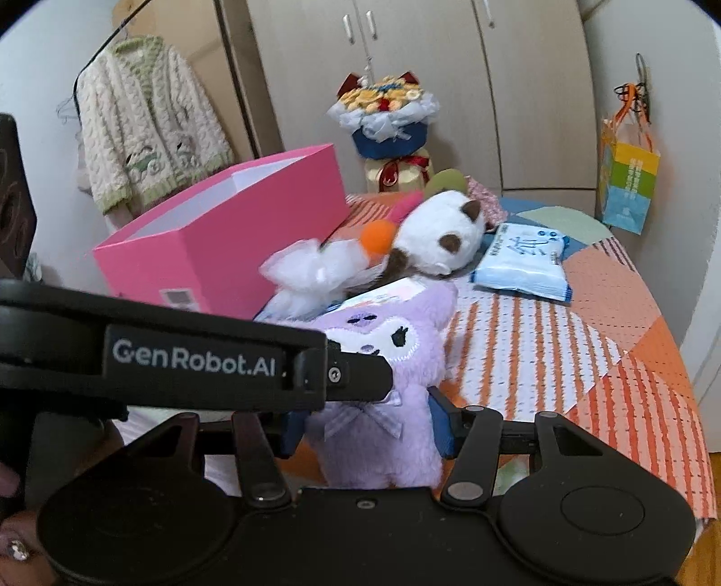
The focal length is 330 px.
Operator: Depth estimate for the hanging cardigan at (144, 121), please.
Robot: About 787 millimeters from the camera.
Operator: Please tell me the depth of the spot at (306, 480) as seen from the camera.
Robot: I'd estimate 161 millimeters.
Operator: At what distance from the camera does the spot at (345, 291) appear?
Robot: About 273 millimeters from the camera.
